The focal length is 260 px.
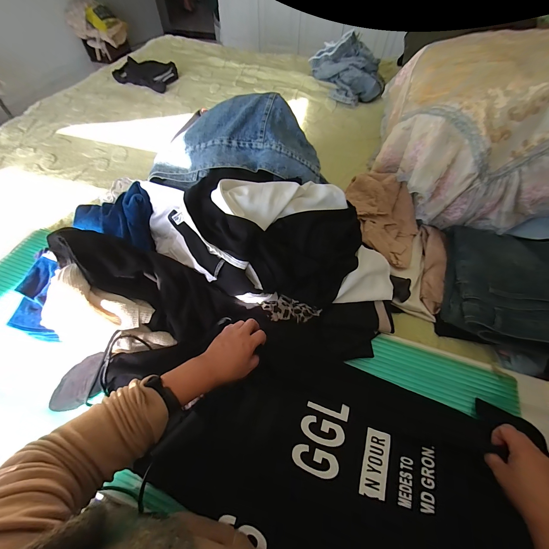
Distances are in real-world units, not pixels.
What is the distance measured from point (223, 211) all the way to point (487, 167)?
0.59 meters

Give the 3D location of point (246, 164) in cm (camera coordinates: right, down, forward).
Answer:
(-5.8, -22.6, 53.4)

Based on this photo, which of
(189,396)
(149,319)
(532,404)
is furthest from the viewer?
(532,404)

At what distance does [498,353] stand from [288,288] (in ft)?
1.63

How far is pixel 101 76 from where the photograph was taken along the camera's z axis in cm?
132.7

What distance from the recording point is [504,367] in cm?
56.1

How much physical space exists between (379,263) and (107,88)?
1.51 meters

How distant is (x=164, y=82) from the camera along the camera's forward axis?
4.231ft

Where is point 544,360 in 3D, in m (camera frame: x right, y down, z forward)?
(0.576, 0.184, 0.555)

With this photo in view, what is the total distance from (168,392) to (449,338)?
1.996 ft

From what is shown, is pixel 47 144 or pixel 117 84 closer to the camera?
pixel 47 144

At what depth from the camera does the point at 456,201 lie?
2.097 feet

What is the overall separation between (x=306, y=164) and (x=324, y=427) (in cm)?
51.9

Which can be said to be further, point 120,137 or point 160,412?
point 120,137

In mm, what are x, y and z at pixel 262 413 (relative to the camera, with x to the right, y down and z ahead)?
(-22, 253, 476)

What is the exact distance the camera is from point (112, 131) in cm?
110.8

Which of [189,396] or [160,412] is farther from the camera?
[189,396]

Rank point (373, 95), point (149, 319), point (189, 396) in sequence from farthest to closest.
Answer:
point (373, 95) → point (149, 319) → point (189, 396)

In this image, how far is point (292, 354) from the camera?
0.52 metres

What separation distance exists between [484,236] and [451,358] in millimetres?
364

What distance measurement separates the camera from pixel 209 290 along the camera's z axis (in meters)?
0.49

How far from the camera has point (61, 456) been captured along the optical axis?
27.4 cm

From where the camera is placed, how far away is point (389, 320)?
0.58 meters
